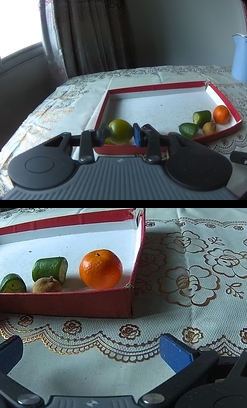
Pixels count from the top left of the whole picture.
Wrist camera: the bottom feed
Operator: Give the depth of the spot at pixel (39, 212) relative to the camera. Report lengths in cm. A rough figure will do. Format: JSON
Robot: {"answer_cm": 49}
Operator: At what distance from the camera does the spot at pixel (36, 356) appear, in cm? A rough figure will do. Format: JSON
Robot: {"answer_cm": 17}
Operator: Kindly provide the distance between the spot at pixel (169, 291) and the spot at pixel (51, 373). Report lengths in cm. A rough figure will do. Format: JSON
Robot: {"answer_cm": 13}
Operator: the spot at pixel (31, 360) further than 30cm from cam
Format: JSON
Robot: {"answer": false}
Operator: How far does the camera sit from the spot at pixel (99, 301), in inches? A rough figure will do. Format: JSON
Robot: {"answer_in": 7}
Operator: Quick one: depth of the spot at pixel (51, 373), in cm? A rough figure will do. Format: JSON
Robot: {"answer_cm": 16}
